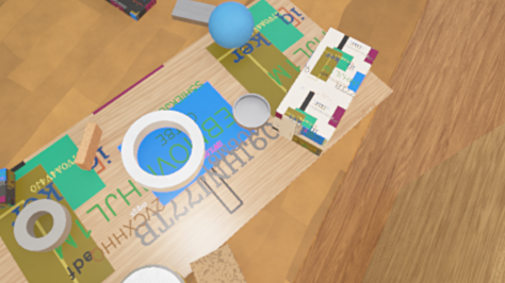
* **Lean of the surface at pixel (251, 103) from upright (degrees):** 89
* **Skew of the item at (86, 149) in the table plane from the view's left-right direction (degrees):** 82
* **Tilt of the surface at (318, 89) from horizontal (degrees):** 0
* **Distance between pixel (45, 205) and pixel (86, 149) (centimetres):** 8
